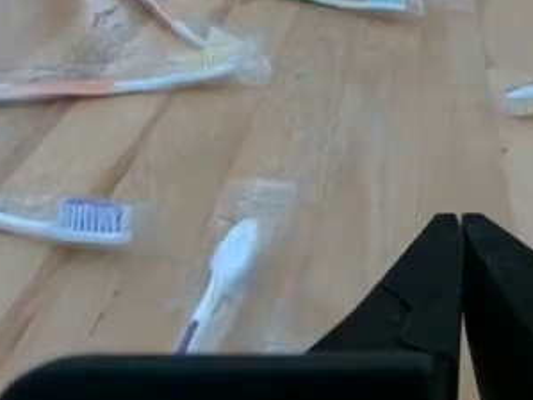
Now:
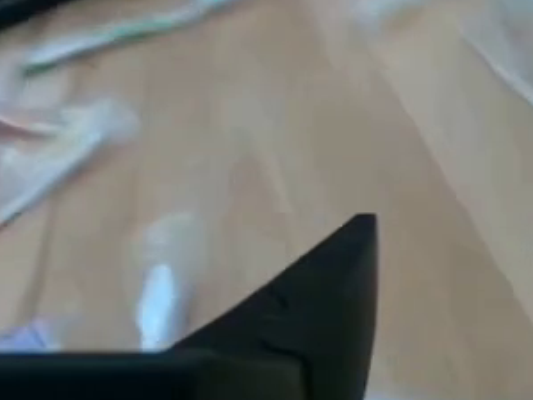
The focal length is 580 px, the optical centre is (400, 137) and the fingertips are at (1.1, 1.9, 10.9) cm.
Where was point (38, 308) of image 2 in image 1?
[116, 188]
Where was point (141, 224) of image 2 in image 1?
[238, 168]
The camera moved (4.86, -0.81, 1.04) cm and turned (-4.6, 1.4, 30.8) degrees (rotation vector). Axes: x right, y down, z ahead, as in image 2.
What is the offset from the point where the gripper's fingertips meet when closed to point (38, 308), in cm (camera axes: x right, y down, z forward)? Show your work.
In image 1: (116, 188)
Lens distortion: small
With the camera's turn undone = (116, 188) rotated by (4.6, -1.4, -30.8) degrees = (157, 285)
Parallax in x = 157 - 38 = 119 px
Pixels from centre = 157 - 400 = -243 px
Depth = (focal length * move right - pixels from centre * move ahead) / parallax = (580 * 4.86 - (-243) * 1.04) / 119 = (2818.8 - (-252.72)) / 119 = 3071.52 / 119 = 25.8 cm
Right of the camera ~ -16.3 cm
Down from the camera ~ 7.7 cm
Offset = (right, down, depth) - fingertips = (-16.3, 7.7, 25.8) - (1.1, 1.9, 10.9) = (-17.4, 5.8, 14.9) cm
If I closed now, would that point be between the fingertips? no
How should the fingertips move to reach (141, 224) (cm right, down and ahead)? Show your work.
In image 1: (238, 168)
Lens distortion: small
With the camera's turn undone = (238, 168) rotated by (4.6, -1.4, -30.8) degrees = (251, 206)
Parallax in x = 251 - 141 = 110 px
Pixels from centre = 251 - 400 = -149 px
Depth = (focal length * move right - pixels from centre * move ahead) / parallax = (580 * 4.86 - (-149) * 1.04) / 110 = (2818.8 - (-154.96)) / 110 = 2973.76 / 110 = 27.0 cm
Right of the camera = (x - centre x) * depth / focal length = (141 - 400) * 27.0 / 580 = -12.1 cm
Down from the camera = (y - centre y) * depth / focal length = (224 - 137) * 27.0 / 580 = 4.0 cm
Offset = (right, down, depth) - fingertips = (-12.1, 4.0, 27.0) - (1.1, 1.9, 10.9) = (-13.2, 2.1, 16.1) cm
If I closed now, would that point be between the fingertips? no
